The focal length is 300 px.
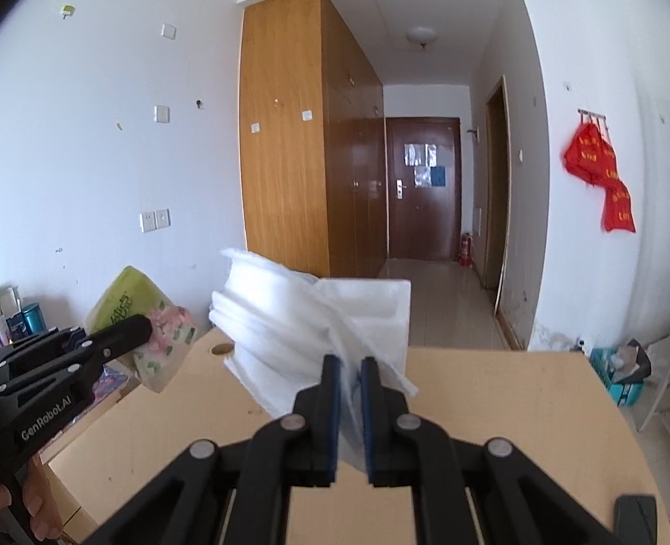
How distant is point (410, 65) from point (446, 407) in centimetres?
363.4

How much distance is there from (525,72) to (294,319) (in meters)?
2.081

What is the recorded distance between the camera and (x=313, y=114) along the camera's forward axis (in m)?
1.592

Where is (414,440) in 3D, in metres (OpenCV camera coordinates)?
(0.021, 0.045, 0.068)

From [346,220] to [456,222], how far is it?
91.91 inches

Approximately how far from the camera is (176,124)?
4.058 feet

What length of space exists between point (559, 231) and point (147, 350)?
1.739 meters

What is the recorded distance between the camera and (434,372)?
518mm

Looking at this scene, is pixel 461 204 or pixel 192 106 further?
pixel 461 204

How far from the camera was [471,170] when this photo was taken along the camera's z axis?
3566 mm

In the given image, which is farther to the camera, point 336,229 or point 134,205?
point 336,229

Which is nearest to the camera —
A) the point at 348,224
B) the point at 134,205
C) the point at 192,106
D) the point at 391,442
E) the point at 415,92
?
the point at 391,442

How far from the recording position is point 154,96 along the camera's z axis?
1.052m

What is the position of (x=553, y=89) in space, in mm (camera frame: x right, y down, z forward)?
(1137, -1007, 1034)

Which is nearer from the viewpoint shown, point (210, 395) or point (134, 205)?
point (210, 395)

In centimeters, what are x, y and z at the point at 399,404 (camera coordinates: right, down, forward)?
(2.1, 4.3, 9.0)

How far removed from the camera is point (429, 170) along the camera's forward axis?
3.762m

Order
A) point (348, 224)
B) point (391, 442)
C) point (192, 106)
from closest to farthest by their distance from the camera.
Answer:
1. point (391, 442)
2. point (192, 106)
3. point (348, 224)

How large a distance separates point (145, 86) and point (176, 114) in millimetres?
259

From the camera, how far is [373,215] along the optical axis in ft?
10.298

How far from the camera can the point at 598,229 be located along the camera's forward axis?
115.9 centimetres

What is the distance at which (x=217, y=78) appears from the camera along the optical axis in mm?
1438

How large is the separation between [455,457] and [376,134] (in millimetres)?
3541
